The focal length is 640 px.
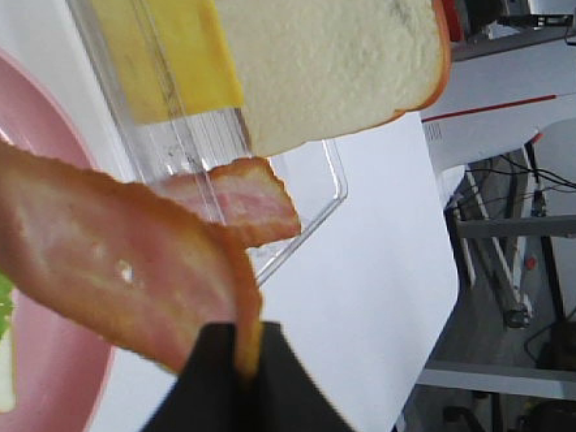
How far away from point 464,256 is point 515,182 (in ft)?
2.42

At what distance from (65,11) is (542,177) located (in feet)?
11.85

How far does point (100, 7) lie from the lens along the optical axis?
30.3 cm

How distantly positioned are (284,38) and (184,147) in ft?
0.36

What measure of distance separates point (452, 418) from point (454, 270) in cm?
213.8

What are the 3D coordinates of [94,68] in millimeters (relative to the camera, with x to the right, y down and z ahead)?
(-99, -75, 320)

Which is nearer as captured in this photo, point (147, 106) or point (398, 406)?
point (147, 106)

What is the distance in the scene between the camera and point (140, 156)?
33.4 centimetres

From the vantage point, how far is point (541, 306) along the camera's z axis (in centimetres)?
377.5

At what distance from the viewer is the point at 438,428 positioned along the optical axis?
8.435 feet

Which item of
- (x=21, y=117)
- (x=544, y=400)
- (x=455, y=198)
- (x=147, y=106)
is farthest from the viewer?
(x=455, y=198)

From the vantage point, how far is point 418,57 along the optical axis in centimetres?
35.7

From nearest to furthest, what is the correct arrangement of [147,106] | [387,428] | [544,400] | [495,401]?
[147,106] < [387,428] < [544,400] < [495,401]

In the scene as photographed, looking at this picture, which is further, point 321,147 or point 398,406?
point 398,406

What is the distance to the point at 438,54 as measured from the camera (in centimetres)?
35.4

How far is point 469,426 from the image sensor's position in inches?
107.34

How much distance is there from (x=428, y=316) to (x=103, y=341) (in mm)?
454

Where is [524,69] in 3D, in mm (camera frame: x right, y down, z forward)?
(594, -371, 1680)

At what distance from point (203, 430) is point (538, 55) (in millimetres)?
1737

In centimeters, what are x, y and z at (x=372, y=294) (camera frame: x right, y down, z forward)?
(7.2, 6.8, 56.7)

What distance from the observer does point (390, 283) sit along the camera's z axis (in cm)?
59.9

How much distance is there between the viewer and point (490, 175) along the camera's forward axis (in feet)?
10.56

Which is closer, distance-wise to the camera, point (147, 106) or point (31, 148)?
point (31, 148)
